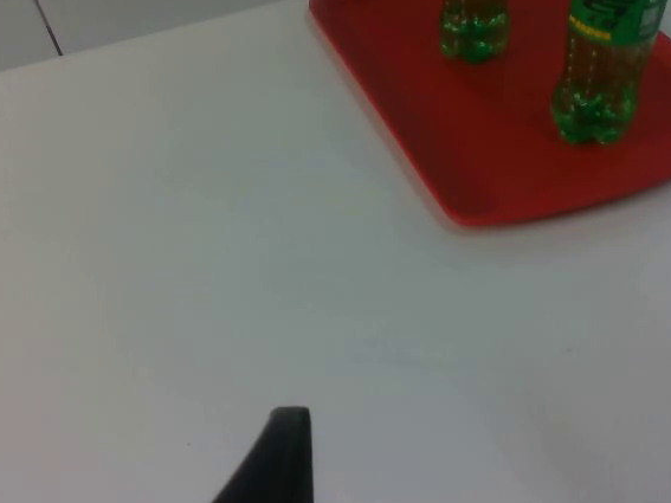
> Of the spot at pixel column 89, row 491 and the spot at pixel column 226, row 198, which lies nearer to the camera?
spot at pixel column 89, row 491
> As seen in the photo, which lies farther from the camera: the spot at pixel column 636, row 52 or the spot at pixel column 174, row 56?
spot at pixel column 174, row 56
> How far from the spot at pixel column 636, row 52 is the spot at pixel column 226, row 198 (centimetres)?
31.4
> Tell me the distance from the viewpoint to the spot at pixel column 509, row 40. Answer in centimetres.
66.4
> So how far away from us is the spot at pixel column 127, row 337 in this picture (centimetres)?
49.3
